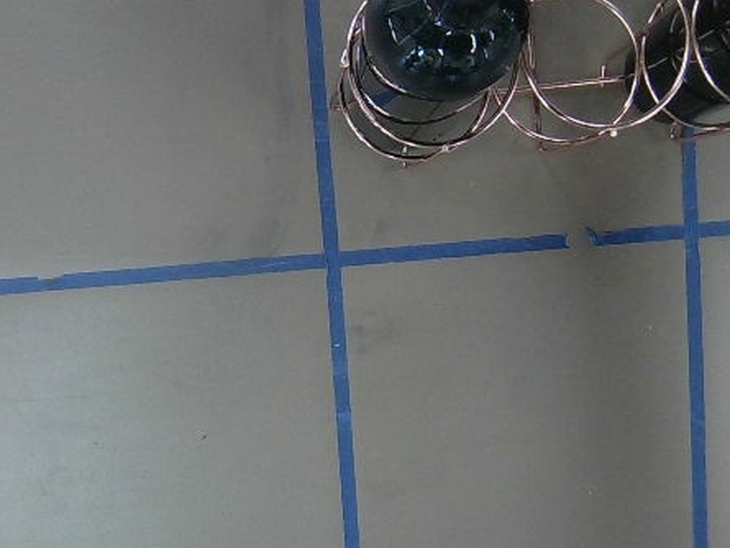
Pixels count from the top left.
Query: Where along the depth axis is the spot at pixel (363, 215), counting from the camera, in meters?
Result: 0.498
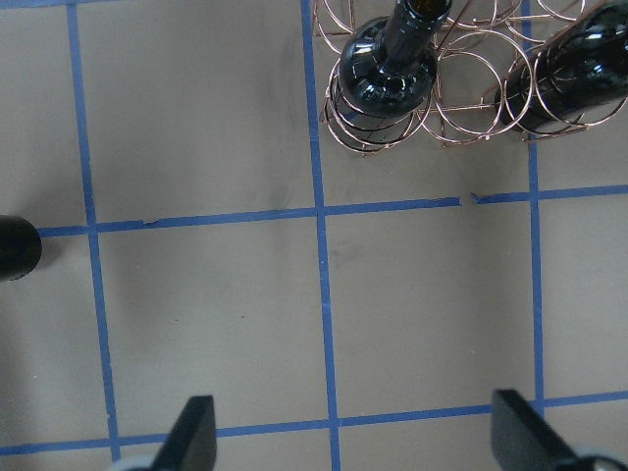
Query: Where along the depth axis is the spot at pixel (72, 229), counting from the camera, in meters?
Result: 0.488
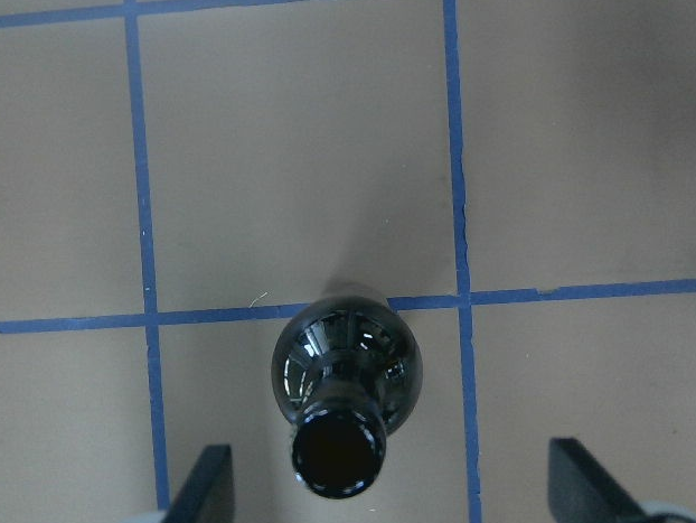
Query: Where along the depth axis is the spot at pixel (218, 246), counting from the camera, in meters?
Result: 0.402
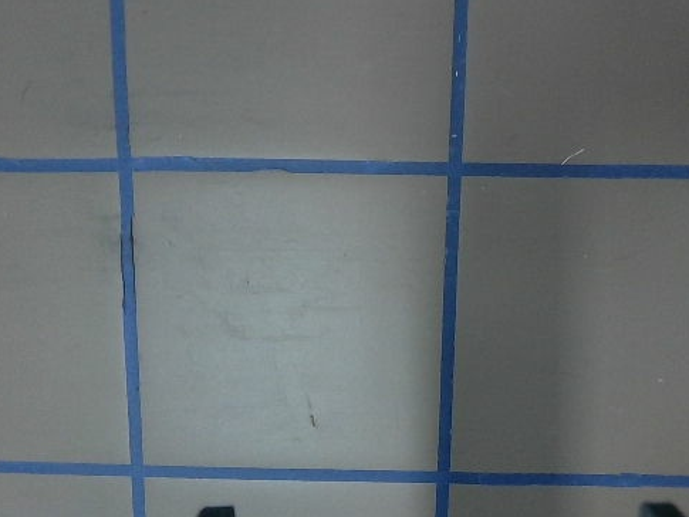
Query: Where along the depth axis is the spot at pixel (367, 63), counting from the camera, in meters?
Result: 0.474
